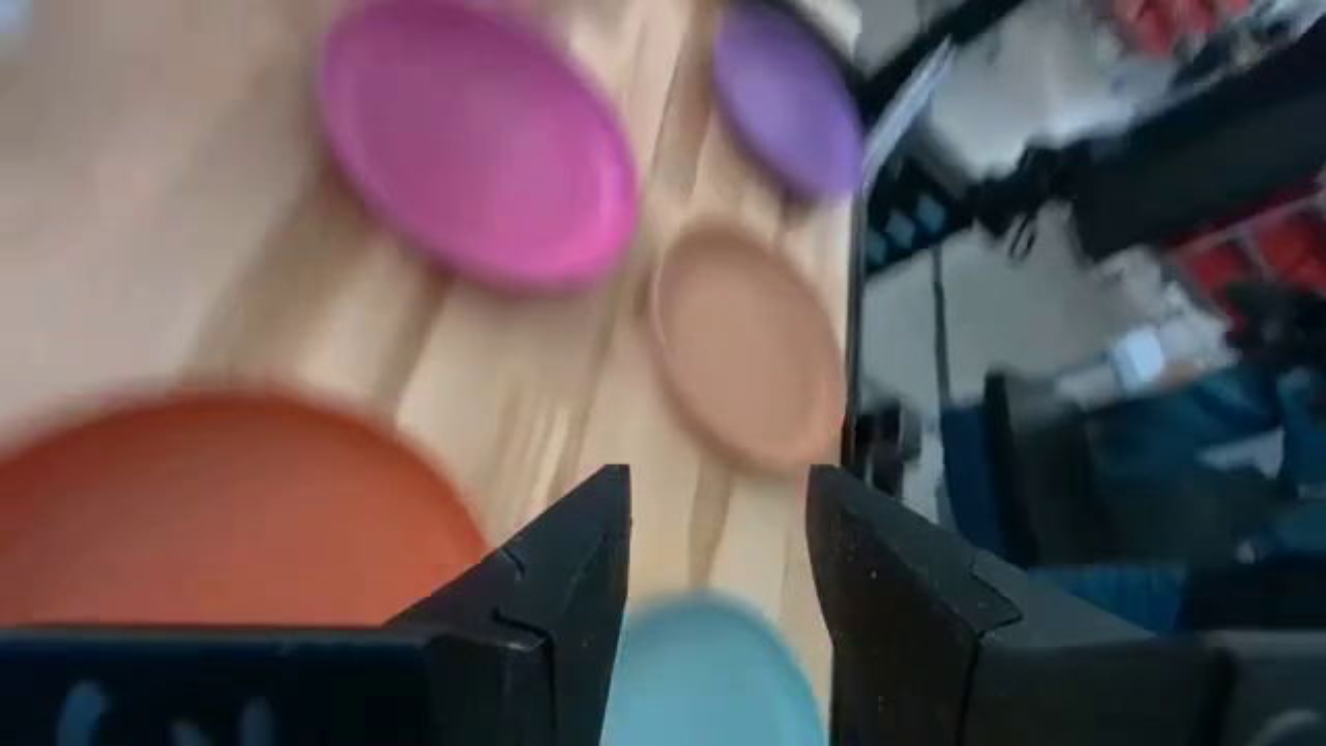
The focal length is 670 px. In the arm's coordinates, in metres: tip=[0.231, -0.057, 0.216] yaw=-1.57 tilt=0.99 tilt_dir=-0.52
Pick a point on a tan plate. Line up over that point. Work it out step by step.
Tan plate: at (738, 320)
Spot straight below the gripper: (351, 626)
Offset right in the picture ~ 0.230 m
Offset up in the picture ~ 0.233 m
Picture right, in the arm's axes = (cos(yaw), sin(yaw)) = (cos(-1.57), sin(-1.57)) = (0.001, -1.000)
Picture up, in the arm's axes = (-sin(yaw), cos(yaw)) = (1.000, 0.001)
Move = offset right * picture right + offset up * picture up = 0.230 * (0.001, -1.000) + 0.233 * (1.000, 0.001) = (0.233, -0.230) m
Goal = tip + move = (0.231, -0.057) + (0.233, -0.230) = (0.464, -0.287) m
Length of the move = sqrt(0.233**2 + (-0.230)**2) = 0.327 m
Already lined up (within 0.02 m)? 0.327 >= 0.02, so no
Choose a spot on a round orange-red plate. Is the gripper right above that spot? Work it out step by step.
Round orange-red plate: at (214, 506)
Spot straight below the gripper: (351, 626)
Offset right in the picture ~ -0.061 m
Offset up in the picture ~ 0.040 m
Picture right, in the arm's axes = (cos(yaw), sin(yaw)) = (cos(-1.57), sin(-1.57)) = (0.001, -1.000)
Picture up, in the arm's axes = (-sin(yaw), cos(yaw)) = (1.000, 0.001)
Move = offset right * picture right + offset up * picture up = -0.061 * (0.001, -1.000) + 0.040 * (1.000, 0.001) = (0.040, 0.061) m
Goal = tip + move = (0.231, -0.057) + (0.040, 0.061) = (0.271, 0.004) m
Length of the move = sqrt(0.040**2 + 0.061**2) = 0.073 m
Lined up (within 0.02 m)? 0.073 >= 0.02, so no
